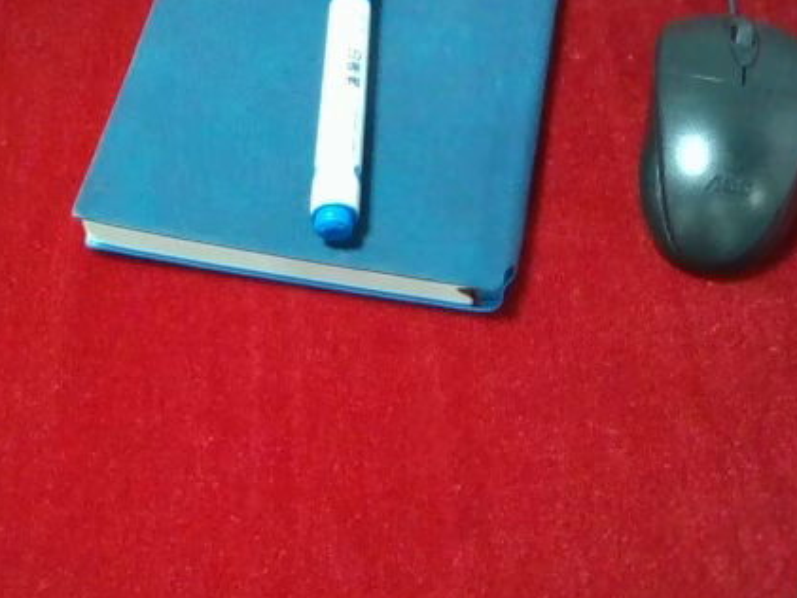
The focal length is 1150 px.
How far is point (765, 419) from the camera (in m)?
0.37
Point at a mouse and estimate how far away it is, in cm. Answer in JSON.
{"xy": [735, 108], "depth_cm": 39.6}
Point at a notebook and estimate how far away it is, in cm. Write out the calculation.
Pixel: (199, 171)
Endpoints: (140, 39), (541, 102)
Span in pixels = √((541 - 140)² + (102 - 39)²) = 406 px
Physical span ≈ 15.4 cm
Depth = focal length · physical span / span in pixels = 1150 · 15.4 / 406 = 43.6 cm
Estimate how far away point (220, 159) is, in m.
0.42
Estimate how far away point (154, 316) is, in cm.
40.5
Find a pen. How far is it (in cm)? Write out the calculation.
Pixel: (347, 38)
Endpoints: (321, 79), (367, 82)
Span in pixels = √((367 - 321)² + (82 - 79)²) = 46 px
Physical span ≈ 1.6 cm
Depth = focal length · physical span / span in pixels = 1150 · 1.6 / 46 = 40.0 cm
